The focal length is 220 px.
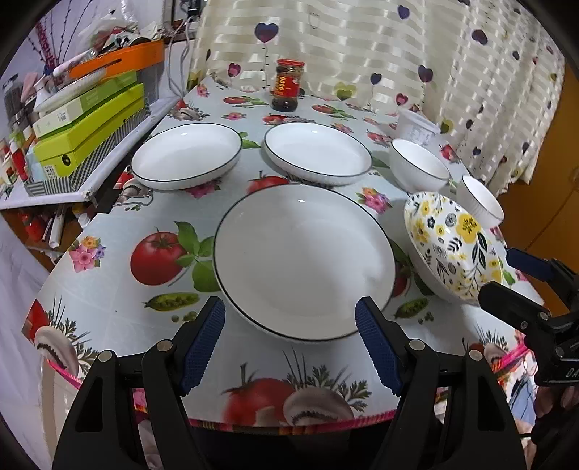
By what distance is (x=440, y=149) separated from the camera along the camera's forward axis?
19.30 inches

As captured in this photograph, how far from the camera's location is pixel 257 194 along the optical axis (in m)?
0.234

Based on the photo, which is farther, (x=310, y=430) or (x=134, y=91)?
(x=134, y=91)

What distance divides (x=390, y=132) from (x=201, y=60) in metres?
0.561

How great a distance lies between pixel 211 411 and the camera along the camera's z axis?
129mm

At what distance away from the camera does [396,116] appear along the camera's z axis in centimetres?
62.2

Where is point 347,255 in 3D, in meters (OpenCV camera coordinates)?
(0.064, 0.013, 0.232)

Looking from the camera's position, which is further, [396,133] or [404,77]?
[404,77]

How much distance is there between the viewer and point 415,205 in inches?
9.96

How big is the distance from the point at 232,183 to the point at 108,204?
0.625 ft

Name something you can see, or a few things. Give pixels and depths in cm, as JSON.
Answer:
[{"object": "white plastic tub", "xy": [415, 126], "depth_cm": 39.4}, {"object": "sauce jar", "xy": [290, 85], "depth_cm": 42.4}]

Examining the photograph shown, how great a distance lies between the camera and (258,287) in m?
0.197

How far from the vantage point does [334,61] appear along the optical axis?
1.580 ft

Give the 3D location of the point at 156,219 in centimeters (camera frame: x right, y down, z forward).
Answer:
(-16.0, -2.8, 23.6)

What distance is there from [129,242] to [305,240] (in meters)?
0.205

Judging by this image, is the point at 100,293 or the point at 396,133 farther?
the point at 396,133

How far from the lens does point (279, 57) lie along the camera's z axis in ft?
1.529

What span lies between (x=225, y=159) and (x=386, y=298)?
0.955 feet
